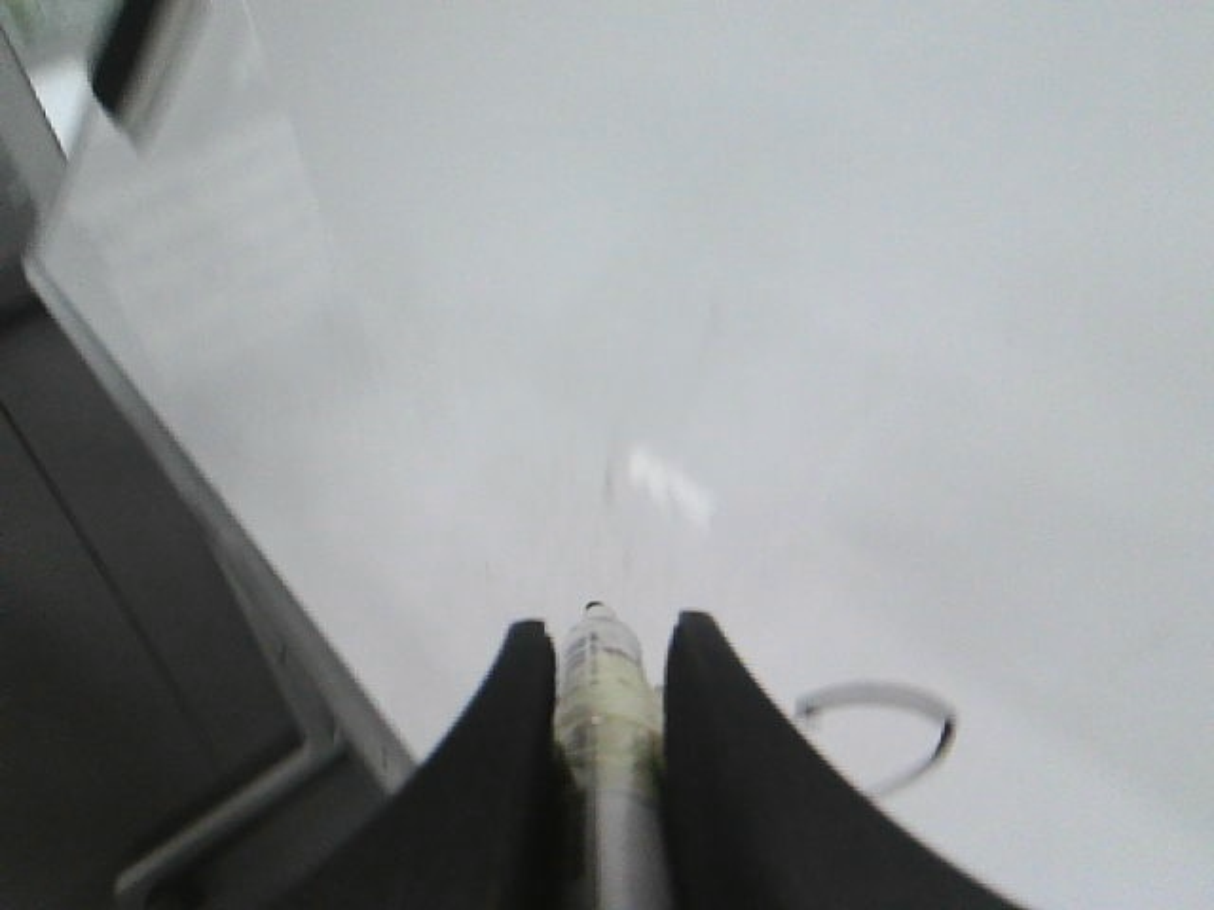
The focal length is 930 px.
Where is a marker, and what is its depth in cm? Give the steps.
Position in the image: (602, 740)
Edge pixels: (563, 758), (661, 753)
Apparent size = sqrt((661 - 563)^2 + (758 - 753)^2) = 98 px
True size: about 1.0 cm
Depth = focal length * true size / apparent size = 930 * 1.0 / 98 = 9.5 cm
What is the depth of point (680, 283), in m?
0.364
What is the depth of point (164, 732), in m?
1.183
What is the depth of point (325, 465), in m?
0.494
